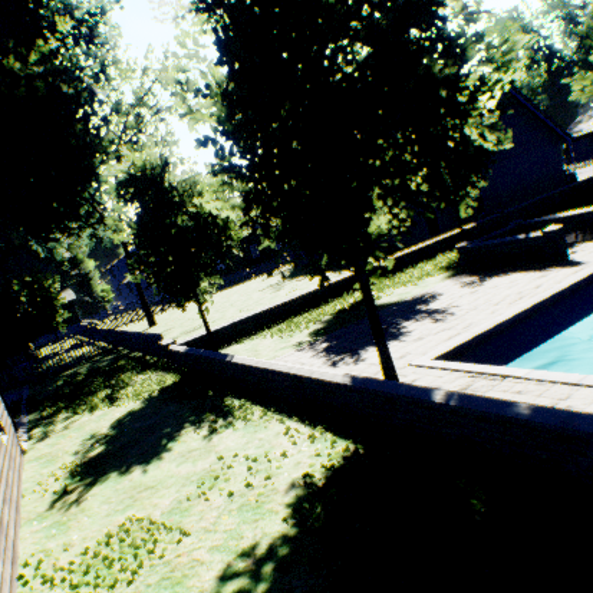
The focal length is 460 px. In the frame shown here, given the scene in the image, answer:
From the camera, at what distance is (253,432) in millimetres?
8851

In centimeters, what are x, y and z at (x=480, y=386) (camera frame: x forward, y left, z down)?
(816, -306, 158)

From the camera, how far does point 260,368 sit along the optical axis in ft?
34.8

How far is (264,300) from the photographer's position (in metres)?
29.1

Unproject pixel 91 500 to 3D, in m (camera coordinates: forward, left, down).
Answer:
(7.77, 3.82, 3.78)

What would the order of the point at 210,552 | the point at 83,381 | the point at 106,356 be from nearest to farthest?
the point at 210,552, the point at 83,381, the point at 106,356

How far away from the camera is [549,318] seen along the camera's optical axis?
12.3 meters

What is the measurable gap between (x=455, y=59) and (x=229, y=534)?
774cm

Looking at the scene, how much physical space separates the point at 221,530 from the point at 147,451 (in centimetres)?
422

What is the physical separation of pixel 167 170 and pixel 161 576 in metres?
13.1

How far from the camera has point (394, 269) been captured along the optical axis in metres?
23.5

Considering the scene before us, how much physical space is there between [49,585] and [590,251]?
16.7 m

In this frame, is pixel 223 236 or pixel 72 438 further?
pixel 223 236

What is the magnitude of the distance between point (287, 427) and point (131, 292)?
74.5m

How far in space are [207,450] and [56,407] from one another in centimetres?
1063

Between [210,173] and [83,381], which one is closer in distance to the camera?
[210,173]

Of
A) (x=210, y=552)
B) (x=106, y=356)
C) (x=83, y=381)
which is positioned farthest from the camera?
(x=106, y=356)

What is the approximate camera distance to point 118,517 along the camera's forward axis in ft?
22.6

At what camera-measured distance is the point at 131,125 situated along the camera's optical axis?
109 ft

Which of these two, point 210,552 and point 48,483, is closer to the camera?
point 210,552

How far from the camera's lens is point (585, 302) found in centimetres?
1305

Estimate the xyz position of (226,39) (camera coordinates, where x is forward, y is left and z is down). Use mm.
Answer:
(7099, 1094, -3739)

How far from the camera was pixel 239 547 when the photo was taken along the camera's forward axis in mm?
5400
